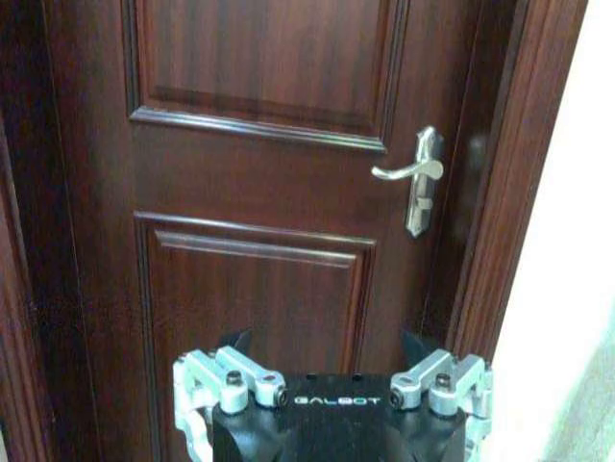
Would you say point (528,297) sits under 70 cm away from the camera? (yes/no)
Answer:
Yes
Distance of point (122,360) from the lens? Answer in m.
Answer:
Approximately 0.621 m
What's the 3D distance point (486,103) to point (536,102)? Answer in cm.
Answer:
Approximately 5.8 cm
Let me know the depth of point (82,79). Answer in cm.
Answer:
Approximately 48.1 cm
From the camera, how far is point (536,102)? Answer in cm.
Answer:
Approximately 39.8 cm
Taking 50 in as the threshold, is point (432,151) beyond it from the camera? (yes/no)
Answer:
No
